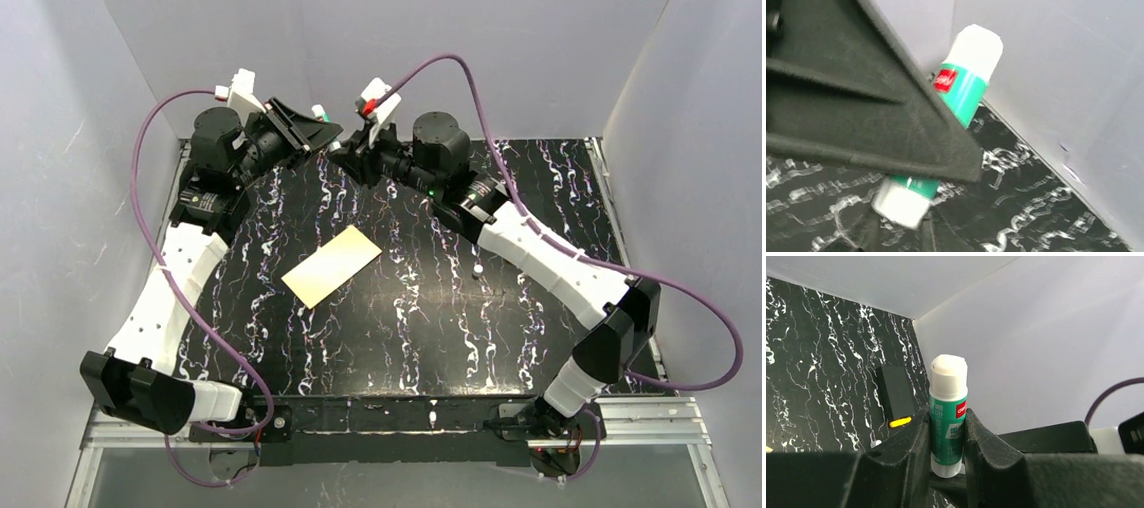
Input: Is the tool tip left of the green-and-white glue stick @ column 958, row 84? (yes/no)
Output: Yes
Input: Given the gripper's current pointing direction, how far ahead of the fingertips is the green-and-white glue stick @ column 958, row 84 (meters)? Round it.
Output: 0.02 metres
